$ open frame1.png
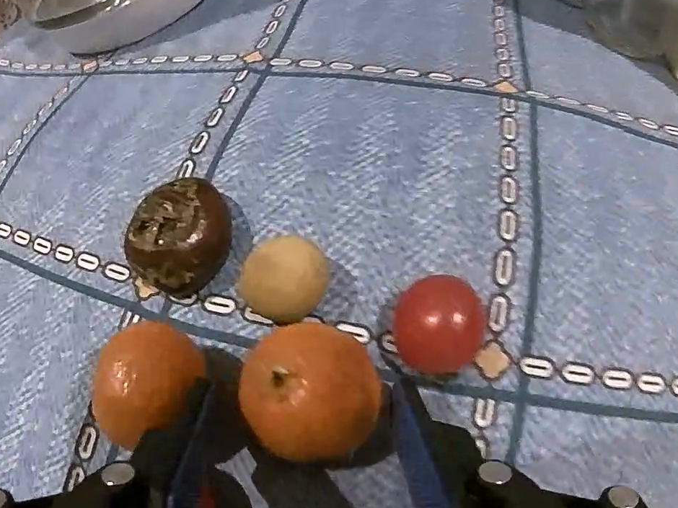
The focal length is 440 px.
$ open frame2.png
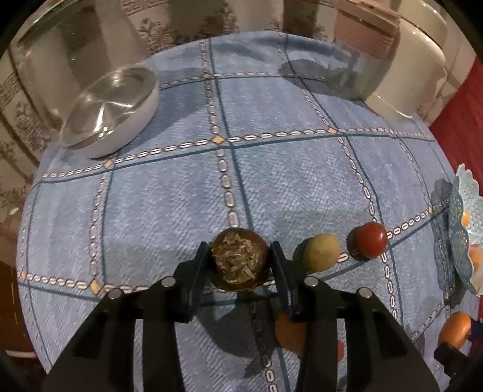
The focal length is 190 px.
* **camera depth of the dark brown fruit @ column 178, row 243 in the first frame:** 14.6 cm
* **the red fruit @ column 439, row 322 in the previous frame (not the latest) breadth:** 2.9 cm
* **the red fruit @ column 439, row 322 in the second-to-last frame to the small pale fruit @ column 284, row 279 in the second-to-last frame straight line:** 4.7 cm
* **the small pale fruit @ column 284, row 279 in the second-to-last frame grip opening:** 2.7 cm
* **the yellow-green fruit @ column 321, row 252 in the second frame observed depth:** 11.2 cm
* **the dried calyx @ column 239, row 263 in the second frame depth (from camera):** 10.5 cm
